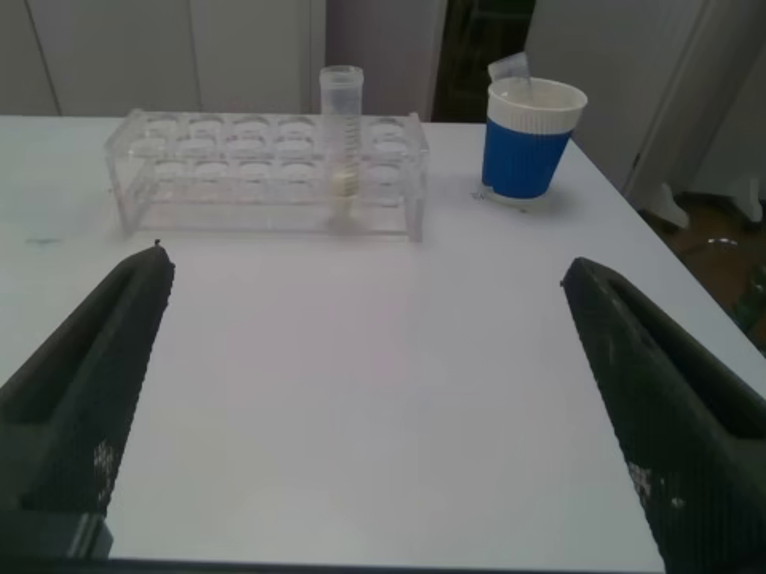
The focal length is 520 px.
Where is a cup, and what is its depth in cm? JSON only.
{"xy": [536, 106], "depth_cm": 43.4}
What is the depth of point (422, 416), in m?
0.28
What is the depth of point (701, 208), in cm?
178.9
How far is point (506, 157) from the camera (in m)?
0.43
